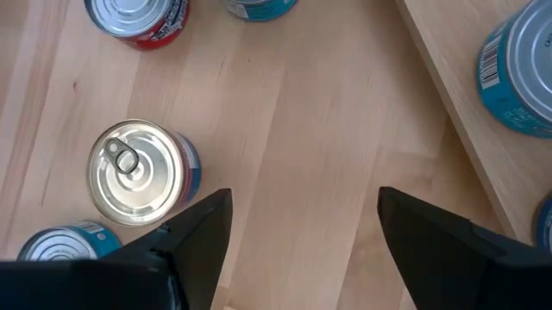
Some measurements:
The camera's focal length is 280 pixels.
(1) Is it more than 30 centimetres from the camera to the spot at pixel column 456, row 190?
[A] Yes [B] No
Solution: B
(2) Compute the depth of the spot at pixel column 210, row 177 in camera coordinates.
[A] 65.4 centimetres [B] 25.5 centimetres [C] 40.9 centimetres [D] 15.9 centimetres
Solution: B
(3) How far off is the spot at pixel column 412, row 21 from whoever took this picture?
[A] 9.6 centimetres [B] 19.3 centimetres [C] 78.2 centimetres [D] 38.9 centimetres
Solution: B
